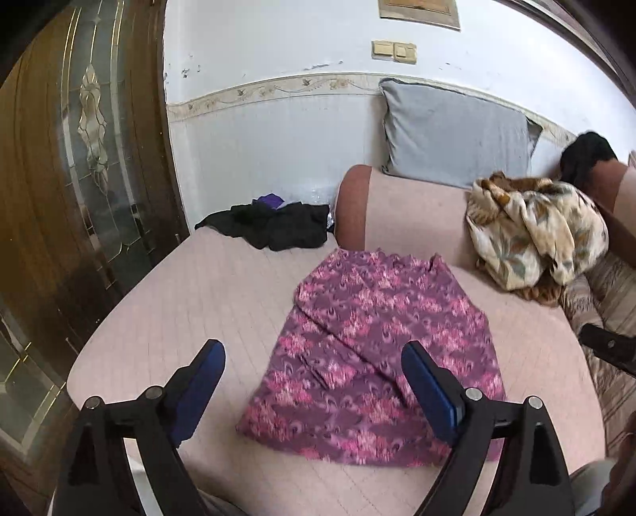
Operator: Would the surface at column 189, row 457 be farther from the viewpoint than the surface at column 329, row 154?
(A) Yes
(B) No
Robot: B
Operator: Would the surface at column 336, row 348 be farther from the viewpoint than the surface at column 514, row 286?
(A) No
(B) Yes
Robot: A
Operator: If you stretched a string from the surface at column 378, row 236 straight to the surface at column 421, row 161, how long would it be?
(A) 14.6 centimetres
(B) 30.6 centimetres
(C) 133.3 centimetres
(D) 63.8 centimetres
Robot: B
Operator: Let me know the depth of the surface at column 378, row 236.
(A) 126.9 centimetres
(B) 70.9 centimetres
Robot: B
Operator: If I'm looking through this camera, how far away is the surface at column 238, row 70?
(A) 40.6 centimetres
(B) 74.2 centimetres
Robot: B
Operator: What's the distance to the surface at column 421, row 161 from the camera position?
(A) 728.3 centimetres
(B) 332.9 centimetres
(C) 152.2 centimetres
(D) 69.6 centimetres
Robot: D
Operator: Using depth, how far is the surface at column 238, row 70 from the surface at column 514, row 286?
(A) 125.9 centimetres
(B) 85.2 centimetres
(C) 57.7 centimetres
Robot: A
